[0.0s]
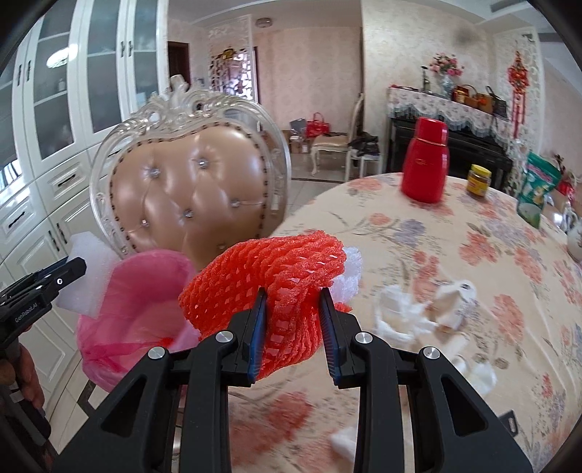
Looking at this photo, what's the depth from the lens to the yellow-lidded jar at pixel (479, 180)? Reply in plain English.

Depth: 54.7 centimeters.

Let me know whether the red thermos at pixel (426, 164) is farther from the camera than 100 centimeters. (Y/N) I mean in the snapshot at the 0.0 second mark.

N

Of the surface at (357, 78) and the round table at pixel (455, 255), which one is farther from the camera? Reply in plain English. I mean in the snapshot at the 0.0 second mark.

The surface at (357, 78) sits farther back.

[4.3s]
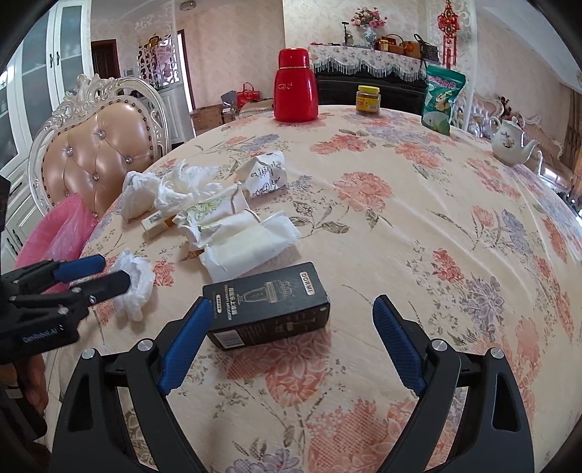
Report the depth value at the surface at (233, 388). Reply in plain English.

Estimated at 13.2 centimeters.

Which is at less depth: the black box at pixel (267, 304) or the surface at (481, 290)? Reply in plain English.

Looks like the black box at pixel (267, 304).

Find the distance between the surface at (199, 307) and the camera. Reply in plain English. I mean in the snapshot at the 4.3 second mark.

That's 10.1 centimeters.

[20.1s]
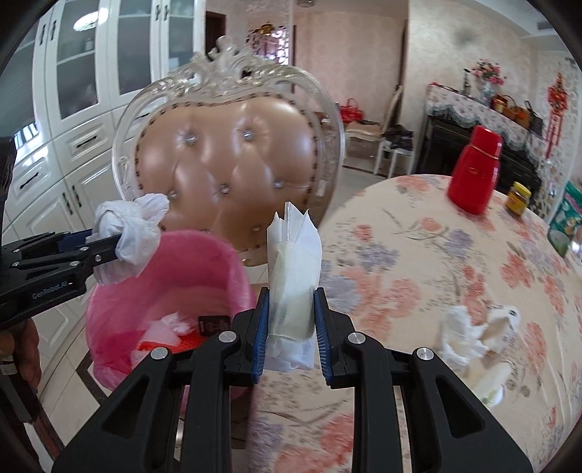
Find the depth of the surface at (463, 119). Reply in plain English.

I'd estimate 147.9 centimeters.

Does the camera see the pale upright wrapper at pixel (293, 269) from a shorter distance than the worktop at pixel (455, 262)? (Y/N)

Y

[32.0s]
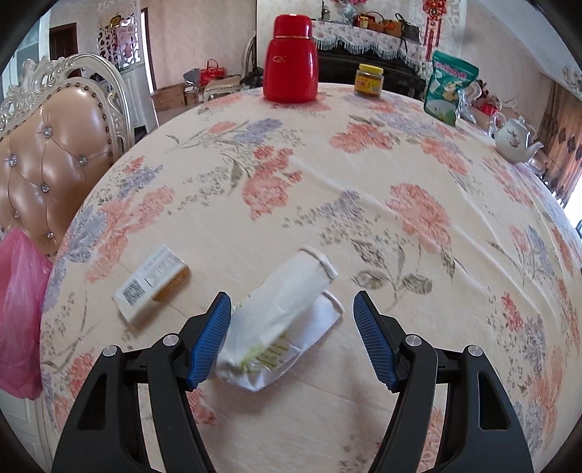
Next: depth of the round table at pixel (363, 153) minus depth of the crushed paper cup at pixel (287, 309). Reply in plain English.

My estimate is 20.4 centimeters.

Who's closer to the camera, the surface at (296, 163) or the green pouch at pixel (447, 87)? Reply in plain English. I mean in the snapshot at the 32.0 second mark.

That's the surface at (296, 163).

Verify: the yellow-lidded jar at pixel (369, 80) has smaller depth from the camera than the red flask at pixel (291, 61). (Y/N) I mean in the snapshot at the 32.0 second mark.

N

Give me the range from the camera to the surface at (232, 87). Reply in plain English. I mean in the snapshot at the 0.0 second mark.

That's 264.8 centimeters.

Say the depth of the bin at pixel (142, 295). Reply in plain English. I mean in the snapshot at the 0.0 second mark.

36.5 centimeters.

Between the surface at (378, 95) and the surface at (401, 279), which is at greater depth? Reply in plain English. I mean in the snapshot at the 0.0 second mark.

The surface at (378, 95), I'd say.

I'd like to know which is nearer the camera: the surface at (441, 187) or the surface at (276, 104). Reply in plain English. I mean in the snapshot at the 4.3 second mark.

Pretty sure it's the surface at (441, 187).

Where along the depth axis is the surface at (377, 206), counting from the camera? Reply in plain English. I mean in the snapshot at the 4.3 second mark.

Estimated at 28.0 centimeters.

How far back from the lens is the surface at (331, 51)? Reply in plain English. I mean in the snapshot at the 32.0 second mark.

About 159.5 centimeters.

